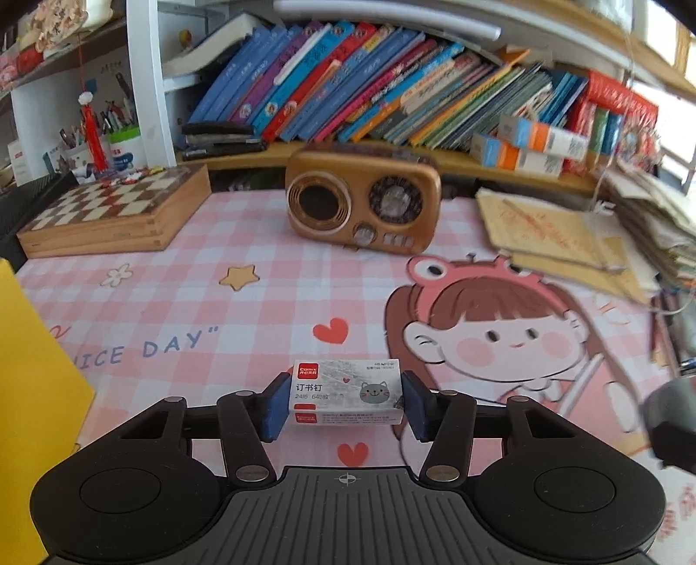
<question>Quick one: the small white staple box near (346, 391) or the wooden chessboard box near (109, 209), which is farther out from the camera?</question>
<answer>wooden chessboard box</answer>
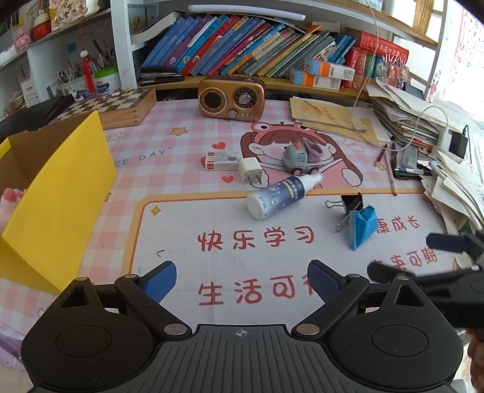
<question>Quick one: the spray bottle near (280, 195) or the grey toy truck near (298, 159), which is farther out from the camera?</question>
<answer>grey toy truck</answer>
